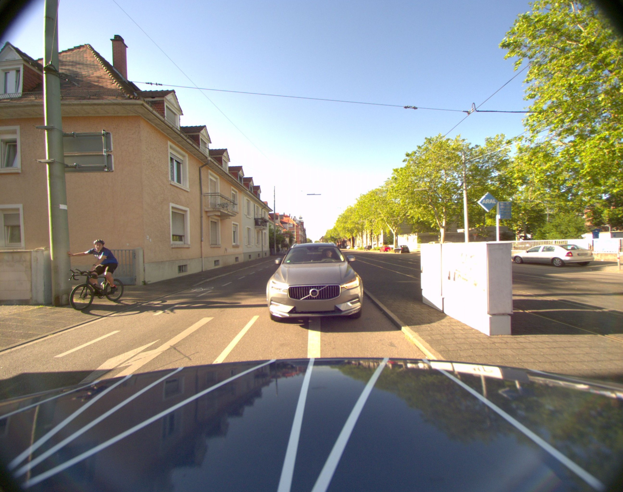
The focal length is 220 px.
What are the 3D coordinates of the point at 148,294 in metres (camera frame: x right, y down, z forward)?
(-6.14, 1.73, 8.18)

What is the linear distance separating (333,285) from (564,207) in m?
55.3

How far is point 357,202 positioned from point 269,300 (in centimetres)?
5989

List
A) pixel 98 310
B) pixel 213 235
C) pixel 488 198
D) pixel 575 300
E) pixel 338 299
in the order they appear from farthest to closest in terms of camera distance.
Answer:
pixel 488 198
pixel 213 235
pixel 98 310
pixel 575 300
pixel 338 299

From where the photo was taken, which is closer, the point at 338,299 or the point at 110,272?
the point at 338,299

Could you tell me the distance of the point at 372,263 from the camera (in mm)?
17420

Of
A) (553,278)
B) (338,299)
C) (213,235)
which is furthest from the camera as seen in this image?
(213,235)

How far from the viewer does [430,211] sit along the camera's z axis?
3314cm

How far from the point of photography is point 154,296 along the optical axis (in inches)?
318

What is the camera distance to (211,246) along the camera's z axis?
50.4 ft

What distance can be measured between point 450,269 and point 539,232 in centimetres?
3107

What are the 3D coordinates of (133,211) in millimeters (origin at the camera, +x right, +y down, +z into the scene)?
(-7530, -1561, 9209)

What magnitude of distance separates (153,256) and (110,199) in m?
2.81

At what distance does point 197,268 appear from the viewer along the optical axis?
1347 cm

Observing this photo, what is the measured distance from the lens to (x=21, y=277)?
19.1 ft

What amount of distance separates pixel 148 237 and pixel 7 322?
203 inches

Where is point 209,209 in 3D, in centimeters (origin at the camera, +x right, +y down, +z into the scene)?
(-676, -255, 1434)

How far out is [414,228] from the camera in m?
64.9

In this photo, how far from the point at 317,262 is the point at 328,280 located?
10.2 feet

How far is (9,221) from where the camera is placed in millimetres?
9451

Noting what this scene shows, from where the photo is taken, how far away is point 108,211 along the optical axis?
362 inches

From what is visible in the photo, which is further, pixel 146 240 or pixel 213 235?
pixel 213 235

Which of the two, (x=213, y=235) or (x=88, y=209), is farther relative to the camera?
(x=213, y=235)
